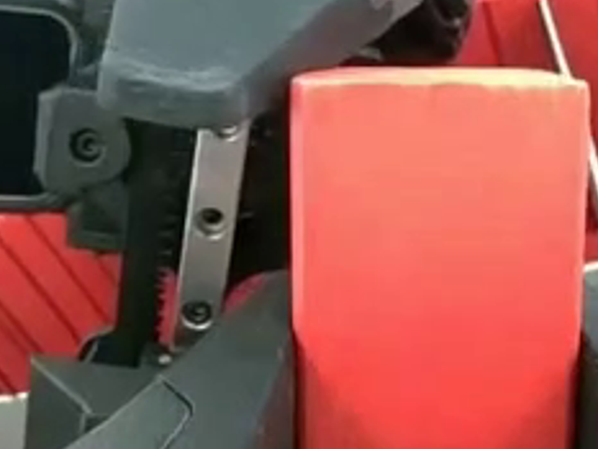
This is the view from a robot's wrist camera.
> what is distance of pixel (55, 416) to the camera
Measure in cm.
Roughly 17.3 centimetres
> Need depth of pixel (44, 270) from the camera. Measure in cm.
Roughly 51.3 centimetres
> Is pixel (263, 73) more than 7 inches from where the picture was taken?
Nope
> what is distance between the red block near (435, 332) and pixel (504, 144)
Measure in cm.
Roughly 2.1 centimetres
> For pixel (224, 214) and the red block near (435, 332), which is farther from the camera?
Pixel (224, 214)
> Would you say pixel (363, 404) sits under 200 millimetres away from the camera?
Yep
